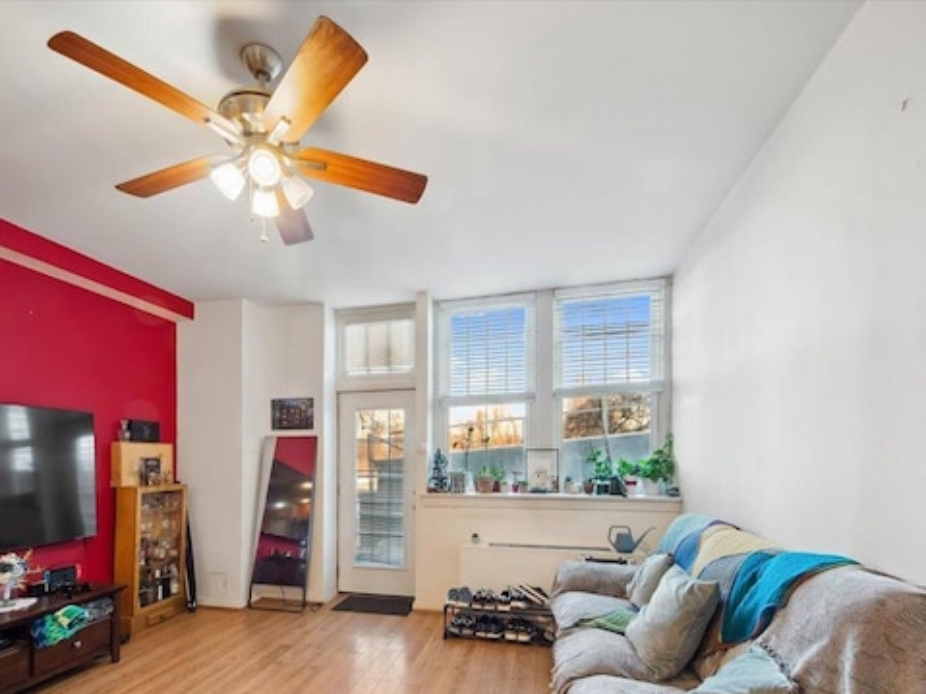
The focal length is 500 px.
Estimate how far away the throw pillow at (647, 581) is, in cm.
270.1
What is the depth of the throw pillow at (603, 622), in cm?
251.0
